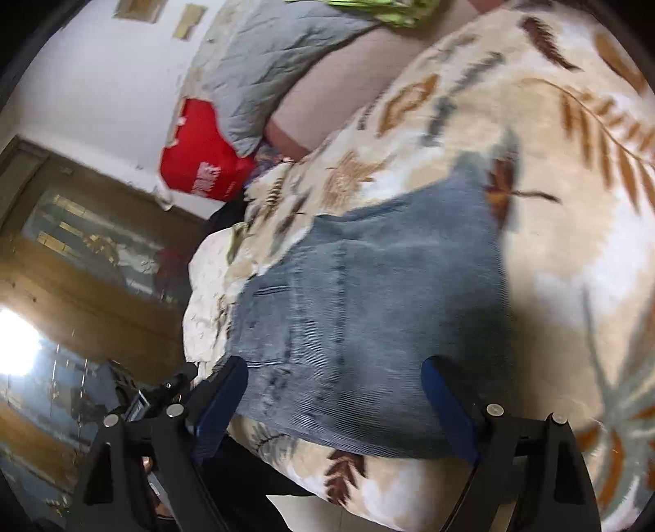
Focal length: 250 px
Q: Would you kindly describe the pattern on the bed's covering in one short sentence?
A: It has a pattern of brown, orange and grey-blue leaves on a cream and beige background.
Q: Would the spot at pixel x=497, y=125 be farther from the viewpoint than the spot at pixel x=437, y=476?
A: Yes
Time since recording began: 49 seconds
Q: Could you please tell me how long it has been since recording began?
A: 49 seconds
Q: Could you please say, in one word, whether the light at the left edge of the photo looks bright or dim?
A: Bright
Q: From where this photo was taken, how far away is the spot at pixel x=491, y=99? A rough figure will do. Don't use digits.
A: Seventeen centimetres
Q: Which is the closer of the two, the red bag at x=197, y=160 or the spot at pixel x=151, y=347?
A: The red bag at x=197, y=160
Q: What depth would a depth sensor at the camera report for the spot at pixel x=196, y=235? A rough figure will do. Don't use digits.
A: One hundred thirty centimetres
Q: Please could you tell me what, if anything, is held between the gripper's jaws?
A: Nothing, the jaws are open
